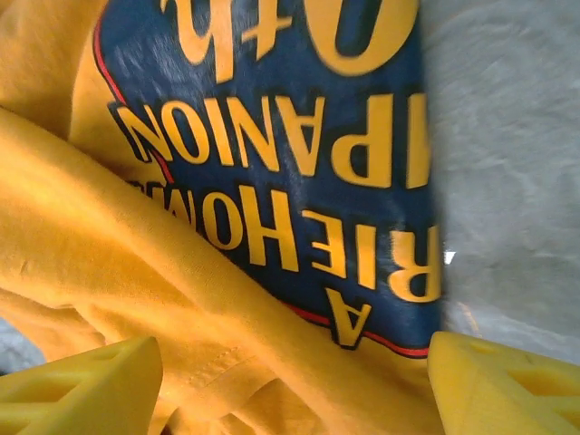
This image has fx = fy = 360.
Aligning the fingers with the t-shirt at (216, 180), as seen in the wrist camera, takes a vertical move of 3cm up.
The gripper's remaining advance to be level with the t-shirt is 4cm.
